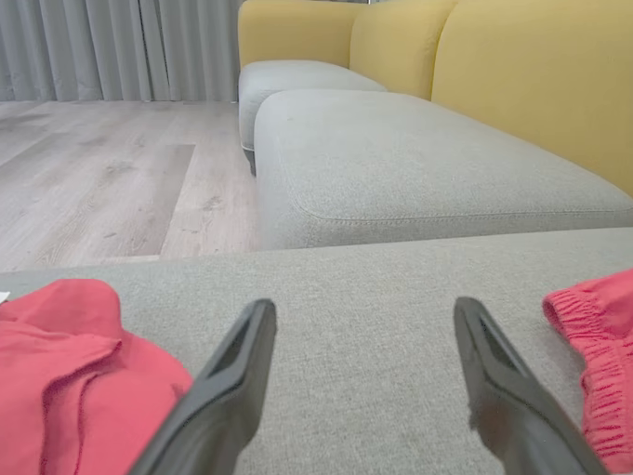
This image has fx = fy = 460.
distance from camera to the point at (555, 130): 0.93 m.
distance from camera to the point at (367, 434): 0.20 m.
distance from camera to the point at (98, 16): 3.18 m.
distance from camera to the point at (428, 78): 1.63 m.
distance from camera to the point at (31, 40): 3.17 m.
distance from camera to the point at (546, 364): 0.23 m.
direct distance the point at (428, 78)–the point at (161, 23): 2.34 m.
